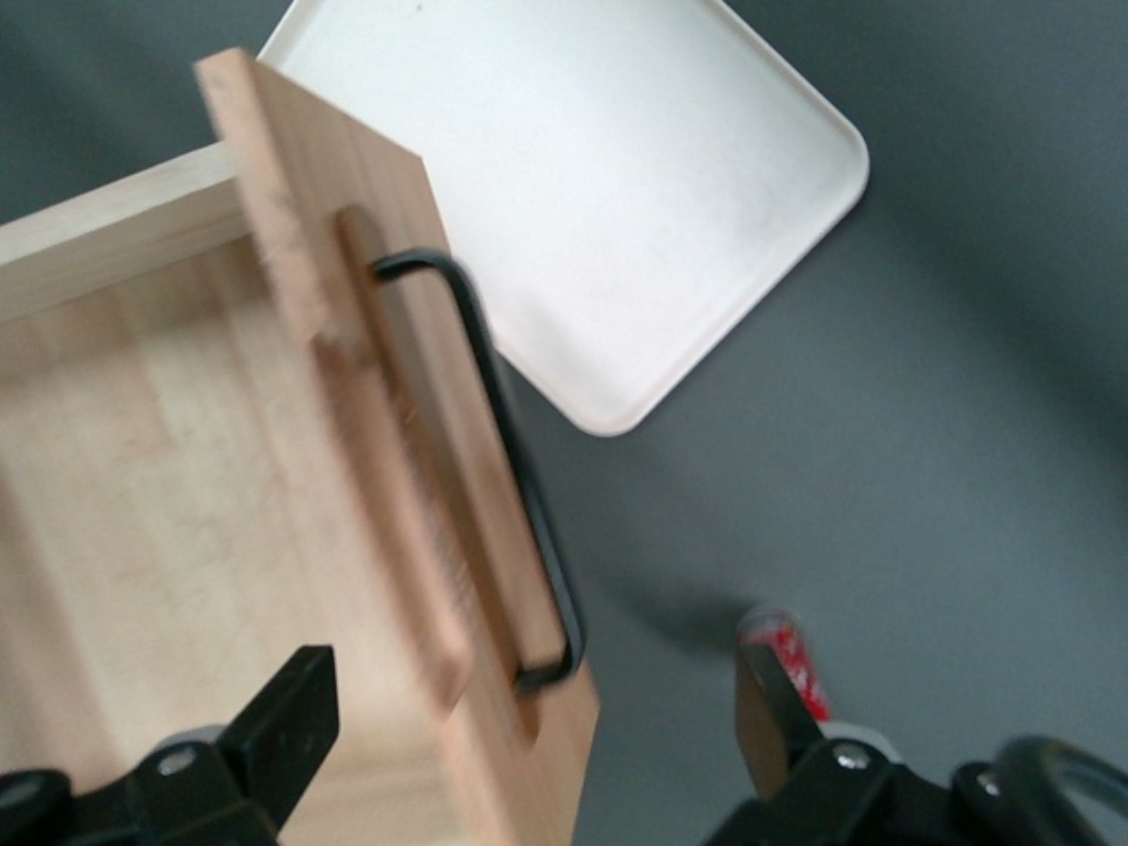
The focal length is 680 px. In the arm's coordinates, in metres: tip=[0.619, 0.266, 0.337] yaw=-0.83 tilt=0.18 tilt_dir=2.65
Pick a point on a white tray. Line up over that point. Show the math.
White tray: pixel (637, 168)
Spot straight below the gripper: (643, 406)
Error right in the picture ≈ -0.005 m
Error up in the picture ≈ 0.165 m
Picture right, in the arm's axes = (cos(yaw), sin(yaw)) = (cos(-0.83), sin(-0.83)) = (0.675, -0.738)
Picture up, in the arm's axes = (-sin(yaw), cos(yaw)) = (0.738, 0.675)
Move = error right * picture right + error up * picture up = -0.005 * (0.675, -0.738) + 0.165 * (0.738, 0.675) = (0.118, 0.115) m
New position = tip + move = (0.619, 0.266) + (0.118, 0.115) = (0.737, 0.381) m
Length of the move = sqrt(0.118^2 + 0.115^2) = 0.165 m
Lined up before moving (within 0.02 m)? 0.165 >= 0.02, so no
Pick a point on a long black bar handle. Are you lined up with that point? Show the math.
Long black bar handle: pixel (406, 263)
Spot straight below the gripper: (643, 406)
Error right in the picture ≈ -0.061 m
Error up in the picture ≈ 0.093 m
Picture right, in the arm's axes = (cos(yaw), sin(yaw)) = (cos(-0.83), sin(-0.83)) = (0.675, -0.738)
Picture up, in the arm's axes = (-sin(yaw), cos(yaw)) = (0.738, 0.675)
Move = error right * picture right + error up * picture up = -0.061 * (0.675, -0.738) + 0.093 * (0.738, 0.675) = (0.027, 0.108) m
New position = tip + move = (0.619, 0.266) + (0.027, 0.108) = (0.646, 0.374) m
Length of the move = sqrt(0.027^2 + 0.108^2) = 0.111 m
Lined up (within 0.02 m)? 0.111 >= 0.02, so no
